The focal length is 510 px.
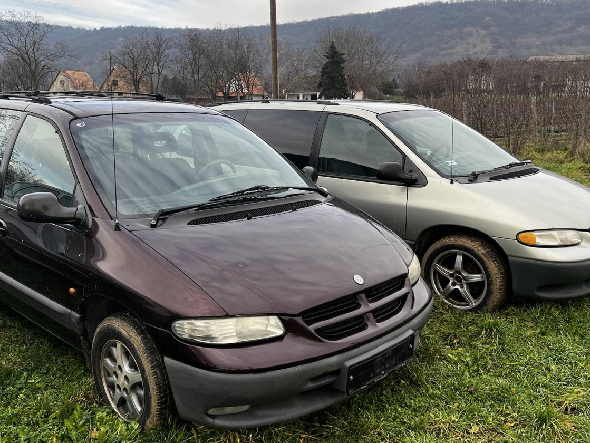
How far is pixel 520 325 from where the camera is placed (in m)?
3.90

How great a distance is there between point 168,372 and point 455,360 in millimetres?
1999

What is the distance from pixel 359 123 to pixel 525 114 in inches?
529

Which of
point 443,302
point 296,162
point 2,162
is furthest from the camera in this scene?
point 296,162

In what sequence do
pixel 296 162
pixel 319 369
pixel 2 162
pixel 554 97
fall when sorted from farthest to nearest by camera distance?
pixel 554 97, pixel 296 162, pixel 2 162, pixel 319 369

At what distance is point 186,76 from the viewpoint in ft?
218

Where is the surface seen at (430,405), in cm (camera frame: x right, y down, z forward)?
(78, 106, 296)

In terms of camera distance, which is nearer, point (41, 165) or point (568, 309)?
point (41, 165)

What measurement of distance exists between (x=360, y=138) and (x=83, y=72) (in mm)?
57000

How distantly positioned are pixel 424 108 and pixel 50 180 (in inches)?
157

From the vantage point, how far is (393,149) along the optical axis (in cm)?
470

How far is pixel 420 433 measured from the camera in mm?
2689

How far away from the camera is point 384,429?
273 cm

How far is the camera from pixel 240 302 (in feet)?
7.62

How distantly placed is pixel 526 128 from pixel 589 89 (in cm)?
1169

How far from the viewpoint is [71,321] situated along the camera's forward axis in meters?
2.88

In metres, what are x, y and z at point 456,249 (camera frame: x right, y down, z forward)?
(1.33, 0.23, 4.22)

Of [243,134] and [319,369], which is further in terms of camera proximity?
[243,134]

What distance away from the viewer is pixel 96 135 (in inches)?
125

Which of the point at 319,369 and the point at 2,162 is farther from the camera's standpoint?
the point at 2,162

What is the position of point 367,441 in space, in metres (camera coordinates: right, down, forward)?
(0.37, 1.13, 2.63)

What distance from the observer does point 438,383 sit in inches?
124

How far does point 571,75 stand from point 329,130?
4012 centimetres
